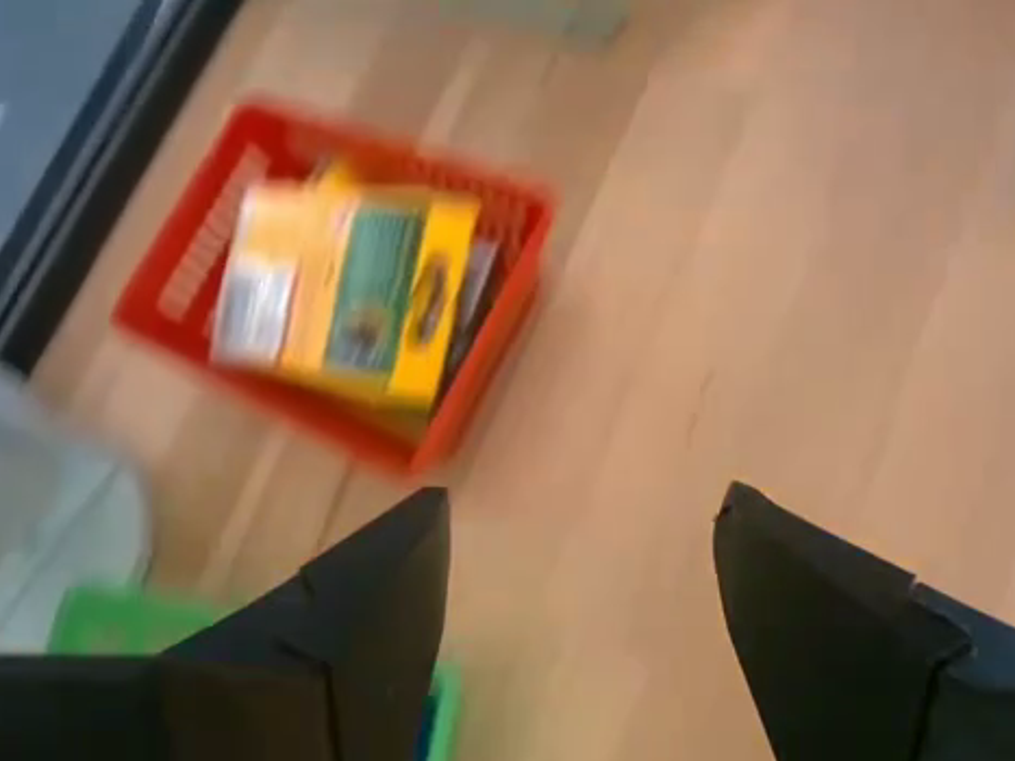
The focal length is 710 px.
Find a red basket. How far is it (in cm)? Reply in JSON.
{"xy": [274, 144], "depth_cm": 30.1}
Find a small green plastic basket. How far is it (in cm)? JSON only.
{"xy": [114, 620], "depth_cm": 25.3}
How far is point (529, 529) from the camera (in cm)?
27.8
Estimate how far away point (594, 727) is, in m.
0.253
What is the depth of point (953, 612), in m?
0.068
